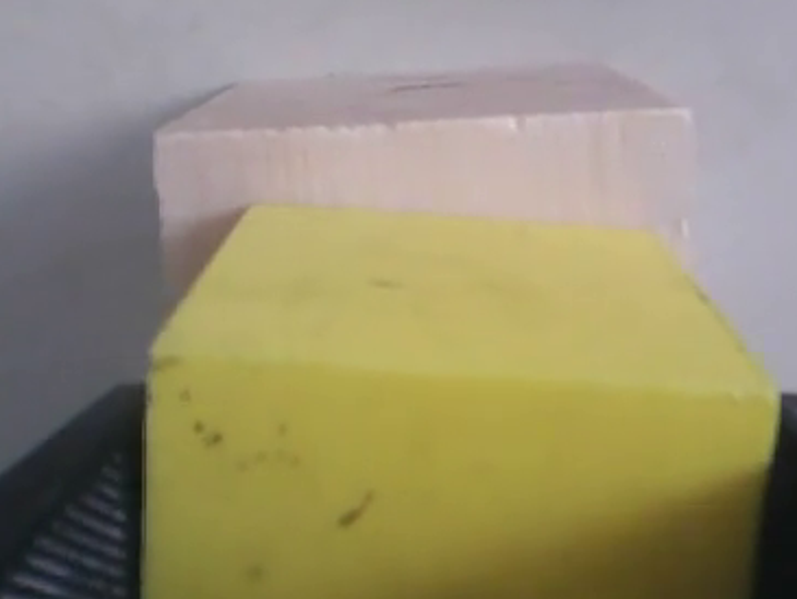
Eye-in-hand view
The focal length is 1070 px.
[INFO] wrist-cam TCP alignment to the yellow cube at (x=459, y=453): Left by 0.2 centimeters, then up by 1.2 centimeters
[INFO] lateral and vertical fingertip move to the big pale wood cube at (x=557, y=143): Right by 1.2 centimeters, then up by 2.2 centimeters
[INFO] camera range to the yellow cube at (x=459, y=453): 10.2 centimeters
